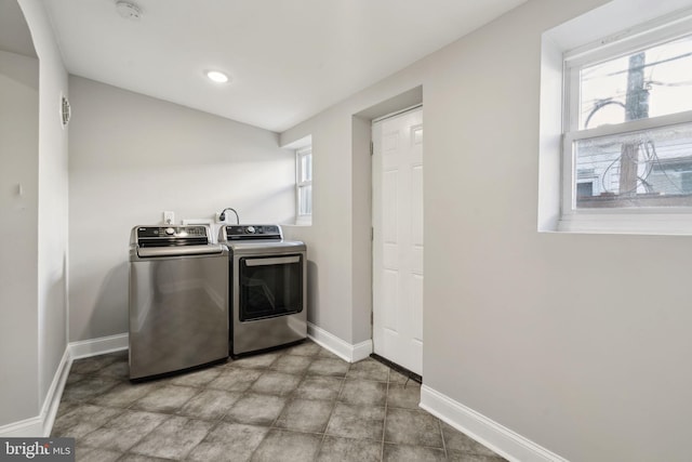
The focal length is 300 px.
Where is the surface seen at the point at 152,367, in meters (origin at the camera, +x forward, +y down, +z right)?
(2.12, 0.97, -1.38)

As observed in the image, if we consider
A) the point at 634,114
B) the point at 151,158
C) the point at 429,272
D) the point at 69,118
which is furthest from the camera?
the point at 151,158

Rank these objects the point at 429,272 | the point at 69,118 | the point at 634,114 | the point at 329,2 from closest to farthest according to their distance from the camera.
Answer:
the point at 634,114, the point at 329,2, the point at 429,272, the point at 69,118

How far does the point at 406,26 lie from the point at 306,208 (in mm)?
2295

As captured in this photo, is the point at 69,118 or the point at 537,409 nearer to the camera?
the point at 537,409

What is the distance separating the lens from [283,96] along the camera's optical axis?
2607 millimetres

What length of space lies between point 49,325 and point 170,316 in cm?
63

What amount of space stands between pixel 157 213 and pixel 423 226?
2496 millimetres

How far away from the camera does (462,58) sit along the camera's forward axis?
66.6 inches

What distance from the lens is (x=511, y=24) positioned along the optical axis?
1468 millimetres

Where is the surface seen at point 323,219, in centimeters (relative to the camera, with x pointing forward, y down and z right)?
(284, -11, -21)

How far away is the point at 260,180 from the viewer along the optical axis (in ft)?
11.3

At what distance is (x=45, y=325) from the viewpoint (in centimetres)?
170

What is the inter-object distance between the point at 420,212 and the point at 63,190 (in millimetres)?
2757

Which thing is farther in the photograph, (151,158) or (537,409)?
(151,158)

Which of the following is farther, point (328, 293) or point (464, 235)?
point (328, 293)

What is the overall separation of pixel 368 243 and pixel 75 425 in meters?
2.18

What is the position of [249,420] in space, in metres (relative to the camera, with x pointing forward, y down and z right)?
(1.74, 1.11, -0.57)

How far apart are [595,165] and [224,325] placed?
2.62 metres

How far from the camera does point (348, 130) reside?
251 centimetres

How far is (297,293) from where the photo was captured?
2830 mm

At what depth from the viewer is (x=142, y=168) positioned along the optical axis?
2.79 metres

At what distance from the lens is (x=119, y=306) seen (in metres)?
2.72
